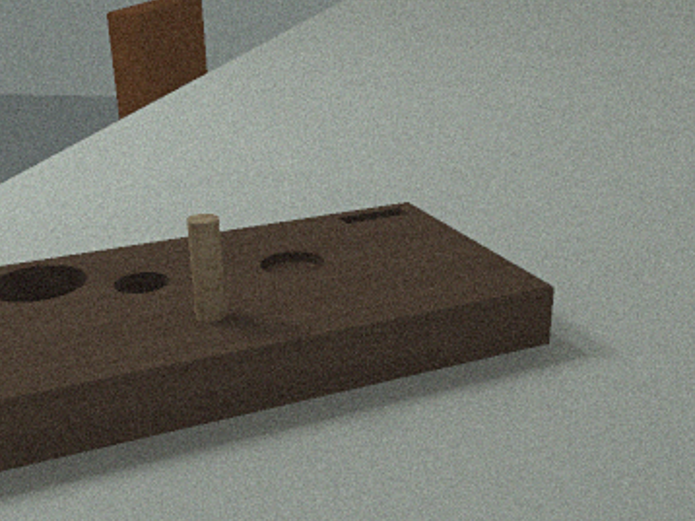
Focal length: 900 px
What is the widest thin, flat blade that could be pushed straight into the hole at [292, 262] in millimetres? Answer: 20
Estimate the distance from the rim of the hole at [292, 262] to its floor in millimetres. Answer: 3
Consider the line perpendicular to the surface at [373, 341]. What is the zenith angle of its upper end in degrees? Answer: 90
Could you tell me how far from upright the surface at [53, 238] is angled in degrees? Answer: 90
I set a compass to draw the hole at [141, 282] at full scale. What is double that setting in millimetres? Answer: 17
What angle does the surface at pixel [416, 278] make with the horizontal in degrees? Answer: 0
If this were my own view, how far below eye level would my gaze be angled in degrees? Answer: 21
